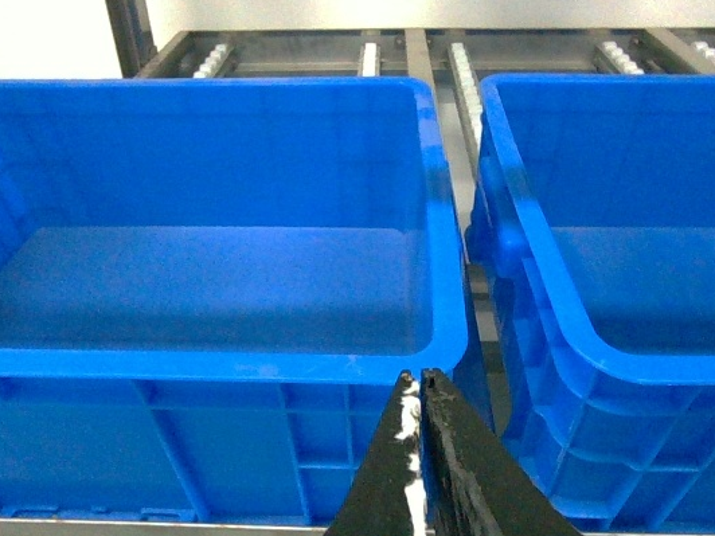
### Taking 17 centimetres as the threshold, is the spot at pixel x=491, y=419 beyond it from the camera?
yes

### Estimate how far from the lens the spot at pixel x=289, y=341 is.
Around 45.9 centimetres.

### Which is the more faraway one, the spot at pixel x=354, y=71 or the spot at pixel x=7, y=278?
The spot at pixel x=354, y=71, it's more distant.

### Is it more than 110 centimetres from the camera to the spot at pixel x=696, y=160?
no

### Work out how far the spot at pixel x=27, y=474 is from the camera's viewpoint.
Close to 30.0 centimetres.

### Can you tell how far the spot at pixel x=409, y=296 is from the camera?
Looks like 48.8 centimetres.

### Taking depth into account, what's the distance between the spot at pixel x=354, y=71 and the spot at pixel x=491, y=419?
I'd say 85.0 centimetres.

